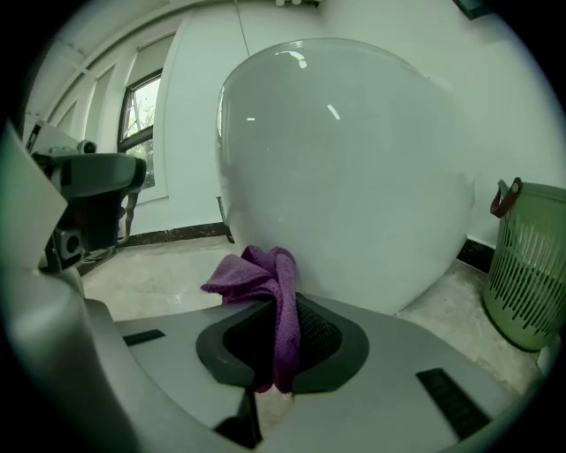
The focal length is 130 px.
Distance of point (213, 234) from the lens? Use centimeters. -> Maybe 89.6 cm.
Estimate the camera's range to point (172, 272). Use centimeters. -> 54.6 cm or so.
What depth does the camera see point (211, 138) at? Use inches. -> I'd estimate 29.1 in.
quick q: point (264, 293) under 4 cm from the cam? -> no
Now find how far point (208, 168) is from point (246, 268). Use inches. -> 37.4 in or so.
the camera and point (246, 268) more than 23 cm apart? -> no
